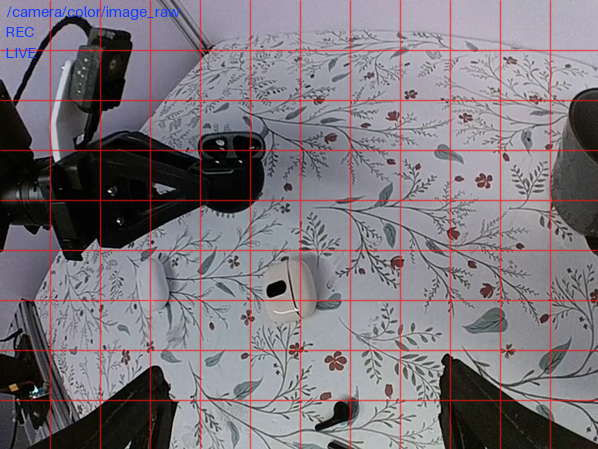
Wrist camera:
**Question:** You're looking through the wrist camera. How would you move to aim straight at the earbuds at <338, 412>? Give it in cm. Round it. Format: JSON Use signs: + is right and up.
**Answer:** {"right_cm": 3, "up_cm": -12}

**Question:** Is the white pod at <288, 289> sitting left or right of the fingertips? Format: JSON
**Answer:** {"result": "left"}

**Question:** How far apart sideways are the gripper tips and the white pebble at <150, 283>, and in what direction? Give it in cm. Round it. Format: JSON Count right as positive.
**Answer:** {"right_cm": -17}

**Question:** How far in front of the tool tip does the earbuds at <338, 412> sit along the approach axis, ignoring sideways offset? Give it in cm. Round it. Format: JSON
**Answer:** {"result_cm": 6}

